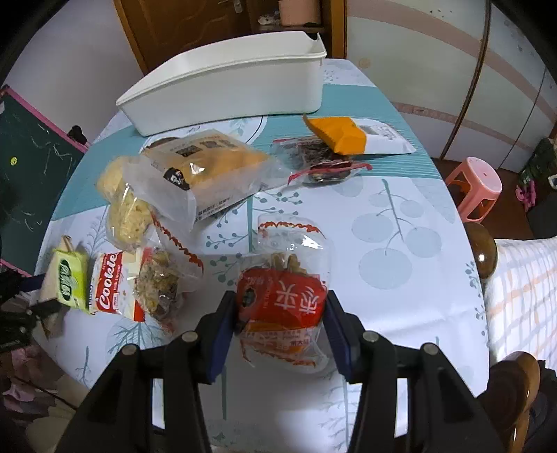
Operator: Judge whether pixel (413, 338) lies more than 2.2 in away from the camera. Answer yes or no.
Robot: Yes.
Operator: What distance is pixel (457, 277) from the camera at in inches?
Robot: About 5.2 in.
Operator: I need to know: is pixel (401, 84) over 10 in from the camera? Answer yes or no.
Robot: Yes.
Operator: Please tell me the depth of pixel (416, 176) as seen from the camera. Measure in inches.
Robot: About 7.1 in.
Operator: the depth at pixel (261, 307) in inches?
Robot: About 3.7 in.
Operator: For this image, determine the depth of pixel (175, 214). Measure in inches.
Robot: About 4.5 in.
